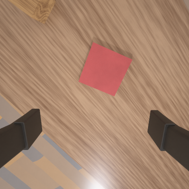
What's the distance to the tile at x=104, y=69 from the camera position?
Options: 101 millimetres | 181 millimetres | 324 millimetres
181 millimetres

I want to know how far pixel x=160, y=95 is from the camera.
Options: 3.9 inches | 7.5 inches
7.5 inches

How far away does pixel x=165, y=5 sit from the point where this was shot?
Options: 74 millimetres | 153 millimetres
153 millimetres

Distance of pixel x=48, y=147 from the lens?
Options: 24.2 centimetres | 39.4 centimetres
24.2 centimetres

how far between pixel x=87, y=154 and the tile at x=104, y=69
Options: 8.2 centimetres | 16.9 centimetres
16.9 centimetres

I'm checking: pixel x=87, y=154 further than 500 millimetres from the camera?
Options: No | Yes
No

